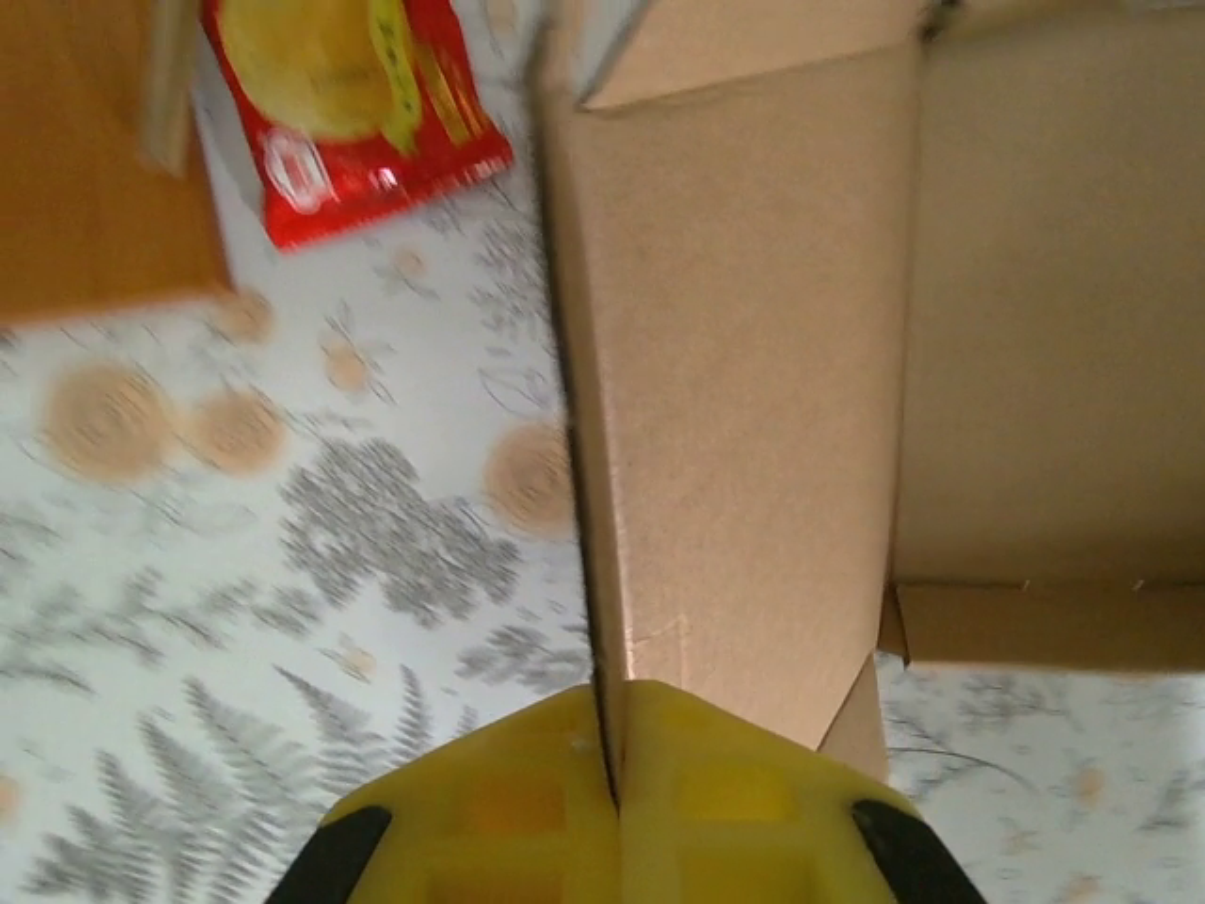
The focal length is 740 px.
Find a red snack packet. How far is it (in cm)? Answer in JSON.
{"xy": [366, 123], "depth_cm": 23.7}
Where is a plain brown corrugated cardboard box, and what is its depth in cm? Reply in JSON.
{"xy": [976, 236], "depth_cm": 22.6}
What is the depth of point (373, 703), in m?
0.262
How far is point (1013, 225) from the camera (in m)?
0.223
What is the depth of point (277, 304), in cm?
24.9
